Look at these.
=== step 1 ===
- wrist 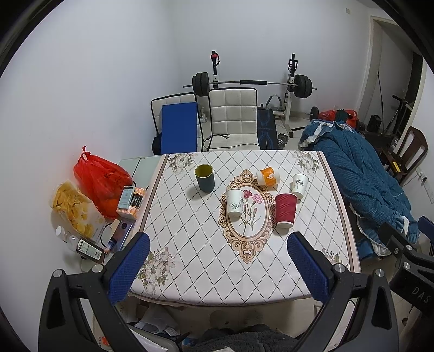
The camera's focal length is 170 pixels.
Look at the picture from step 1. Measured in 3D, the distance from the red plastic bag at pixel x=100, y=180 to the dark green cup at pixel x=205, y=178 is 461mm.
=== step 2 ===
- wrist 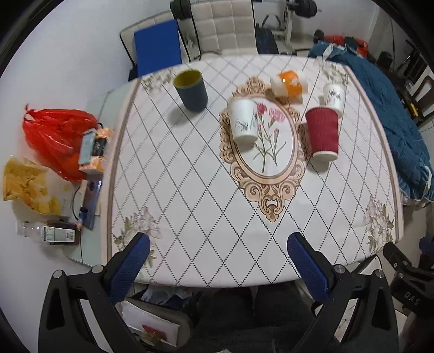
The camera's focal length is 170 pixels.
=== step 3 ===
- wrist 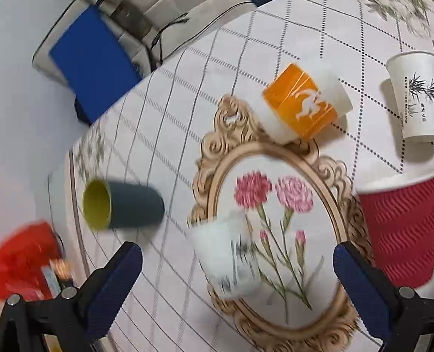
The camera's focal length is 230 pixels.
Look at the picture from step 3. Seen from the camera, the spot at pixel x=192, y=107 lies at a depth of 344mm.
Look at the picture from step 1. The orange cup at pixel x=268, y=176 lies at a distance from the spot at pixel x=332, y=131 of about 1430mm.
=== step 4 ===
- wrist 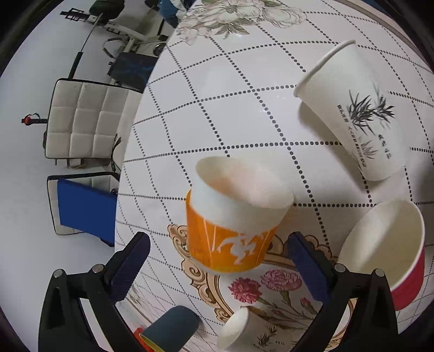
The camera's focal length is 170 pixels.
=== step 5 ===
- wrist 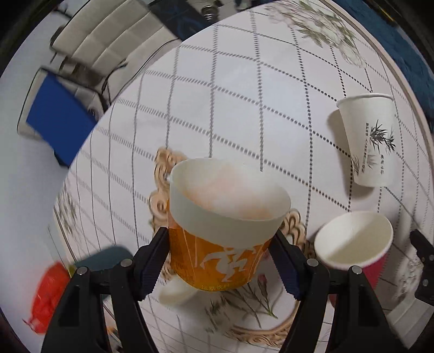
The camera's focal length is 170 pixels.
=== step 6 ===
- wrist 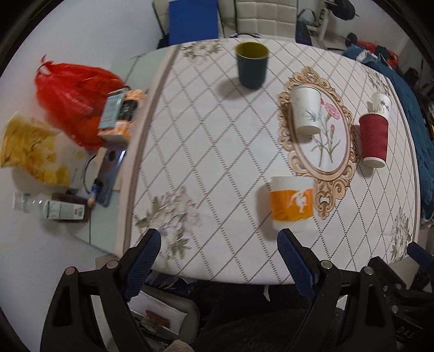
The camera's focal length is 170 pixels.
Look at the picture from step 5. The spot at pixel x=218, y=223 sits 74mm from the camera.
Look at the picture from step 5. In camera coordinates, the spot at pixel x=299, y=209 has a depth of 176mm.
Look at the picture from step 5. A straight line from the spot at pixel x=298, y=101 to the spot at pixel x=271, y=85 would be 39mm long.
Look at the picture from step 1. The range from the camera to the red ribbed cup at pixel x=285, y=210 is 548mm.
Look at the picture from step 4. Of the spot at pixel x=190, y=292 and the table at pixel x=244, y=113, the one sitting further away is the spot at pixel x=190, y=292.
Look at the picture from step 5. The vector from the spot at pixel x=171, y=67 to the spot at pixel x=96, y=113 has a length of 669mm.
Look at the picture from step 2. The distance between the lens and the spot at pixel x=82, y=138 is 401mm.
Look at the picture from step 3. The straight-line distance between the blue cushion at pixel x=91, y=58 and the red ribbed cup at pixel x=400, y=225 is 1026mm.
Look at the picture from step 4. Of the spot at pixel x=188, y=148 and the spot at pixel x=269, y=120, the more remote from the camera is the spot at pixel x=188, y=148.
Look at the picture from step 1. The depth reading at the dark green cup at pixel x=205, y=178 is 624mm.
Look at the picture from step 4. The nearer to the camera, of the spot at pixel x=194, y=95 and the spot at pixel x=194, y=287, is the spot at pixel x=194, y=95.
